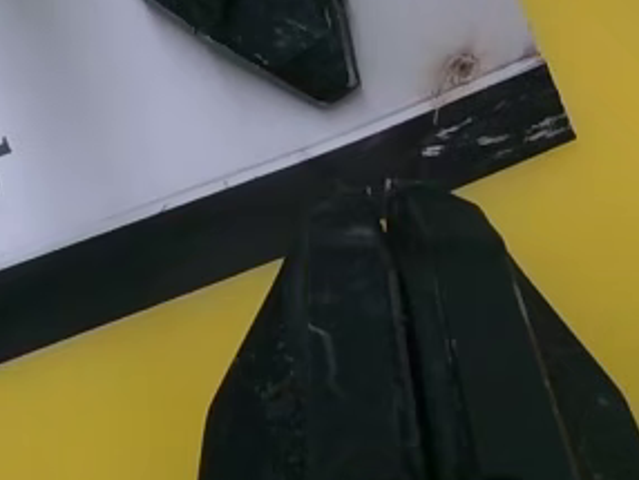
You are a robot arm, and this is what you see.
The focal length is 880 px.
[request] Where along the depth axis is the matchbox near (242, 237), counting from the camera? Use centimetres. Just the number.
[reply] 10.8
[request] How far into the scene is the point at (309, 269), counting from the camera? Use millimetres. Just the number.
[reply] 76
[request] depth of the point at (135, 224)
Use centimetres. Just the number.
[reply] 10.9
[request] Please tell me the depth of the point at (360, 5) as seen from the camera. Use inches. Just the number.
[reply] 4.1
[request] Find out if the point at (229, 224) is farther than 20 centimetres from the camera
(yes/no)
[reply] No.
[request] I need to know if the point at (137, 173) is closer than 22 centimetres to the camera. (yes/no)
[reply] Yes.
